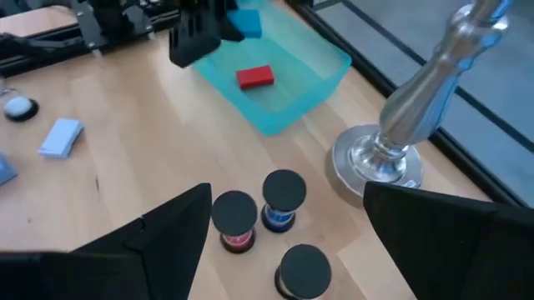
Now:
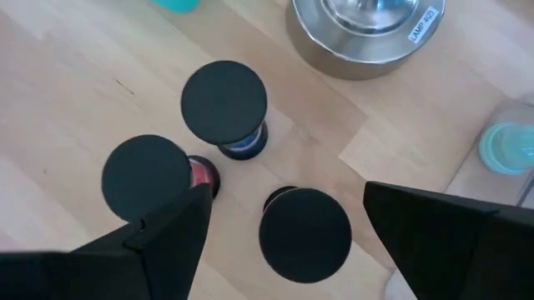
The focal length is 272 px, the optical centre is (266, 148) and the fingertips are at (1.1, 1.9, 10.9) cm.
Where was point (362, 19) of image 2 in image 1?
[370, 174]
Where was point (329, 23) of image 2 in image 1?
[350, 170]
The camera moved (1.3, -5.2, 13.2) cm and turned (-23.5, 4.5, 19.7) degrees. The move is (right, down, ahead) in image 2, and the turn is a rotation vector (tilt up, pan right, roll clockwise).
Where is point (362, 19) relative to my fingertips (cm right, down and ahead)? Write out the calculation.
Match in image 1: (370, 174)
Lens distortion: small
Corrected for the turn = (370, 174) rotated by (23.5, -4.5, -19.7) degrees = (336, 27)
Disparity in x = 336 − 362 = -26 px
Pixels from centre = 336 − 266 = 70 px
Depth = (focal length × move right − pixels from centre × move ahead) / disparity = (272 × 1.3 − 70 × 13.2) / (-26) = (353.6 − 924) / (-26) = -570.4 / (-26) = 21.9 cm
Right of the camera = (x − centre x) × depth / focal length = (362 − 266) × 21.9 / 272 = 7.7 cm
Down from the camera = (y − centre y) × depth / focal length = (19 − 148) × 21.9 / 272 = -10.4 cm
Offset = (right, down, depth) − fingertips = (7.7, -10.4, 21.9) − (1.1, 1.9, 10.9) = (6.6, -12.3, 11.0) cm
Between the fingers? no
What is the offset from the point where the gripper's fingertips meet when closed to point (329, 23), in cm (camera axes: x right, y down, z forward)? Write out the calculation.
Match in image 1: (350, 170)
Lens distortion: small
Corrected for the turn = (350, 170) rotated by (23.5, -4.5, -19.7) degrees = (315, 29)
Disparity in x = 315 − 329 = -14 px
Pixels from centre = 315 − 266 = 49 px
Depth = (focal length × move right − pixels from centre × move ahead) / disparity = (272 × 1.3 − 49 × 13.2) / (-14) = (353.6 − 646.8) / (-14) = -293.2 / (-14) = 20.9 cm
Right of the camera = (x − centre x) × depth / focal length = (329 − 266) × 20.9 / 272 = 4.8 cm
Down from the camera = (y − centre y) × depth / focal length = (23 − 148) × 20.9 / 272 = -9.6 cm
Offset = (right, down, depth) − fingertips = (4.8, -9.6, 20.9) − (1.1, 1.9, 10.9) = (3.7, -11.5, 10.0) cm
Between the fingers? no
